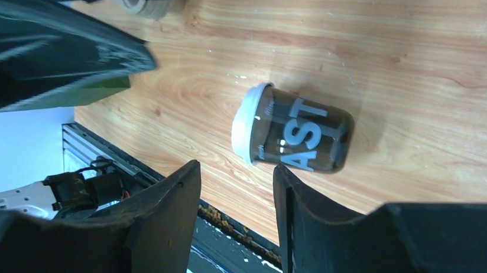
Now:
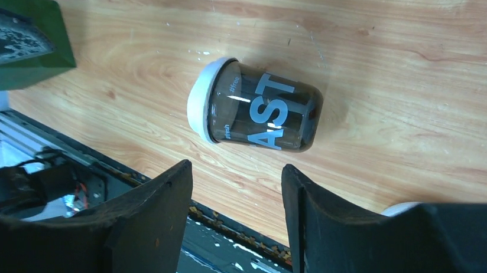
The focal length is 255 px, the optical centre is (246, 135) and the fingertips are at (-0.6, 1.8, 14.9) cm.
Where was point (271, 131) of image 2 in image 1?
[304, 152]
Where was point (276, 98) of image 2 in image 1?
[310, 121]
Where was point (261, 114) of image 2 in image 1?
[295, 136]
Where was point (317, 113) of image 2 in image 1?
[348, 137]
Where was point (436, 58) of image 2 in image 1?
[473, 85]
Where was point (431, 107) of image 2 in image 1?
[468, 134]
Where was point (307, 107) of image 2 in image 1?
[339, 130]
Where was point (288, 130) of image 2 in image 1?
[320, 152]
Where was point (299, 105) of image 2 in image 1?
[330, 128]
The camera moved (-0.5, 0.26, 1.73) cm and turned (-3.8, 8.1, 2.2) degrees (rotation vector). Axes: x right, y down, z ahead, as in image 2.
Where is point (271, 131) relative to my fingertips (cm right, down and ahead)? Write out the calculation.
In image 1: (304, 152)
Lens distortion: small
Without the rotation = (304, 152) rotated by (3.8, -8.1, -2.2) degrees = (267, 133)
Shift in x = 267 - 271 = -4 px, too small to triangulate
Depth by eye ~ 22.0 cm
Right of the camera = (x - centre x) * depth / focal length = (271 - 246) * 22.0 / 255 = 2.2 cm
Down from the camera = (y - centre y) * depth / focal length = (131 - 135) * 22.0 / 255 = -0.3 cm
Offset = (right, down, depth) - fingertips = (2.2, -0.3, 22.0) - (-0.6, 1.8, 14.9) = (2.8, -2.1, 7.1) cm
Between the fingers? no
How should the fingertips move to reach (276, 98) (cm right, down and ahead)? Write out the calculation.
In image 1: (310, 121)
Lens distortion: small
Without the rotation = (310, 121) rotated by (3.8, -8.1, -2.2) degrees = (272, 103)
Shift in y = 103 - 98 = 5 px, too small to triangulate
Depth by eye ~ 21.6 cm
Right of the camera = (x - centre x) * depth / focal length = (276 - 246) * 21.6 / 255 = 2.5 cm
Down from the camera = (y - centre y) * depth / focal length = (98 - 135) * 21.6 / 255 = -3.1 cm
Offset = (right, down, depth) - fingertips = (2.5, -3.1, 21.6) - (-0.6, 1.8, 14.9) = (3.1, -4.9, 6.7) cm
Between the fingers? no
